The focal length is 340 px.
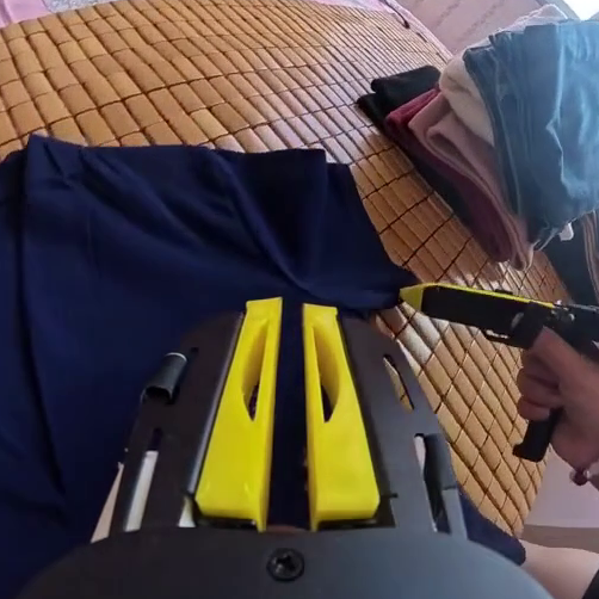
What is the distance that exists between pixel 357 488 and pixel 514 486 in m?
0.358

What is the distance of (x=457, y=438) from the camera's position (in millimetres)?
272

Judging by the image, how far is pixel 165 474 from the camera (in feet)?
0.208

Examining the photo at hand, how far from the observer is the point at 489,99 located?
267mm

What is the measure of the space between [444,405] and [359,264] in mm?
147

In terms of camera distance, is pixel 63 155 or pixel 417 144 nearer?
pixel 63 155

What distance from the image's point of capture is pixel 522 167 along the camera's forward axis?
281 mm

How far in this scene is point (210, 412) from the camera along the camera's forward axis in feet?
0.254

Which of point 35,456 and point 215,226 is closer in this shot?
point 35,456

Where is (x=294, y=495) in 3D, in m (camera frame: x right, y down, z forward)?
(-0.003, 0.123, 0.191)

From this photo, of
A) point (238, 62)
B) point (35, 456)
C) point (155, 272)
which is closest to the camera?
point (35, 456)

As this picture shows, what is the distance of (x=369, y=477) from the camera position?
0.215 ft

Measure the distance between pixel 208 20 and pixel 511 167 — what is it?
1.266ft

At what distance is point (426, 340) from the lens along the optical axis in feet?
0.956

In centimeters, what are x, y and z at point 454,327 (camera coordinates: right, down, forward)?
(15.4, 2.8, 31.6)

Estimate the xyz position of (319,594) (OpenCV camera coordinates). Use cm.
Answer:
(0.3, 4.6, 4.1)

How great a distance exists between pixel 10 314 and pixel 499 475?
43.2cm

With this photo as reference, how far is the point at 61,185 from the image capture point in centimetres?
18.2

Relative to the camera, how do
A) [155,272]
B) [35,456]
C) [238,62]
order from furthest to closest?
[238,62], [155,272], [35,456]

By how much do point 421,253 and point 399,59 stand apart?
437 mm

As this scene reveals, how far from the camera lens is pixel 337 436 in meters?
0.075

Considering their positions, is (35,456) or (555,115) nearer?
(35,456)

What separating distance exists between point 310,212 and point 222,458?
0.218 m
